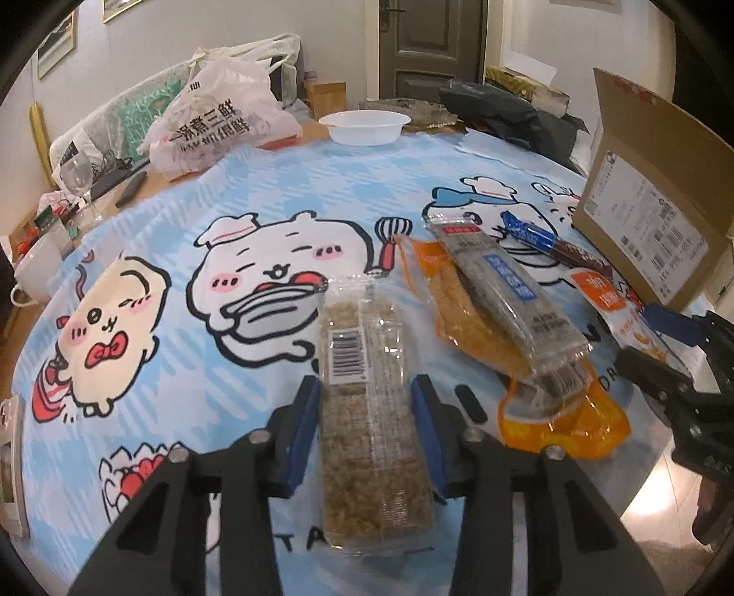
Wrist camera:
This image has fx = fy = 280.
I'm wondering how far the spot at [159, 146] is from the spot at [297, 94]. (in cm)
122.7 centimetres

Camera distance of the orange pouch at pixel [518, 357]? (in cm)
11.5 centimetres

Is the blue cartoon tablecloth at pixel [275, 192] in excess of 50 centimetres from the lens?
no

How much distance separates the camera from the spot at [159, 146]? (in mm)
275 millimetres

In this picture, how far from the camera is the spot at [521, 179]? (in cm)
30.4 centimetres

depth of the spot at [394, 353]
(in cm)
13.1 centimetres

